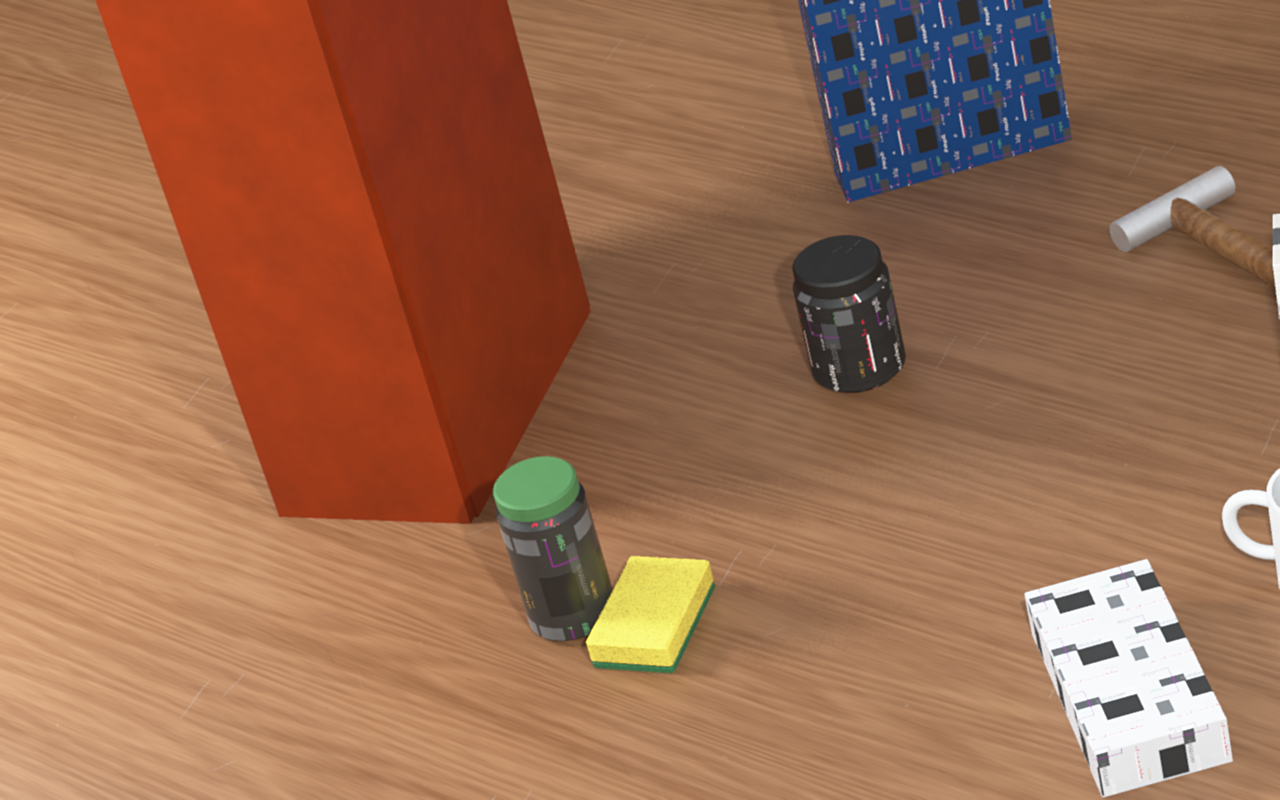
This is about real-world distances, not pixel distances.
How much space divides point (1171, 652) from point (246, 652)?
720mm

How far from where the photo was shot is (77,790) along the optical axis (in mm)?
2375

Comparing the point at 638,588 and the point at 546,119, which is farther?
the point at 546,119

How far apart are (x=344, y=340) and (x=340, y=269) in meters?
0.068

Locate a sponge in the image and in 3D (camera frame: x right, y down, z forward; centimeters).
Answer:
[651, 614], at (0.8, 15.7, 235.4)

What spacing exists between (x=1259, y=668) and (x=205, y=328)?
3.497ft

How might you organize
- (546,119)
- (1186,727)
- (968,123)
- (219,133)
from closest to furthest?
(1186,727) → (219,133) → (968,123) → (546,119)

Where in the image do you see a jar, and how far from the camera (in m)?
(552, 547), 2.334 m

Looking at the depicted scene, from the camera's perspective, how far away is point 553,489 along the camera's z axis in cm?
232.7

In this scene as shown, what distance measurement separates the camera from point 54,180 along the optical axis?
10.286ft

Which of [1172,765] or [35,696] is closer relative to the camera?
[1172,765]

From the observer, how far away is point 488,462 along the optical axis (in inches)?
100.67

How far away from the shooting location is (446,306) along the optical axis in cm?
248.0

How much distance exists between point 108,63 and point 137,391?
0.626 m

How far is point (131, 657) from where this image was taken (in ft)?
8.174

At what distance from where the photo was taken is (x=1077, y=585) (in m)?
2.256

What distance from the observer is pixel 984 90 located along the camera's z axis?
2.756m

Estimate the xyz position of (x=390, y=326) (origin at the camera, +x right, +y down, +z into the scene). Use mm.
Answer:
(-188, -55, 2433)

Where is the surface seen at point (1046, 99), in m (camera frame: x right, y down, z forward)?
(0.349, -0.258, 2.772)
